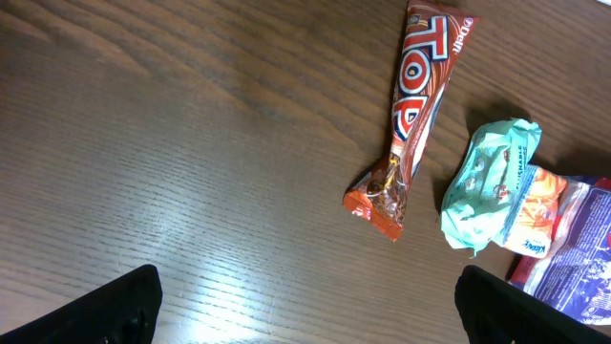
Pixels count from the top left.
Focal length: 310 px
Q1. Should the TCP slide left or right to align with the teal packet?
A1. right

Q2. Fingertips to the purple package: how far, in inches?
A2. 11.5

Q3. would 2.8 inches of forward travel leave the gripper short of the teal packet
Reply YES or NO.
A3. YES.

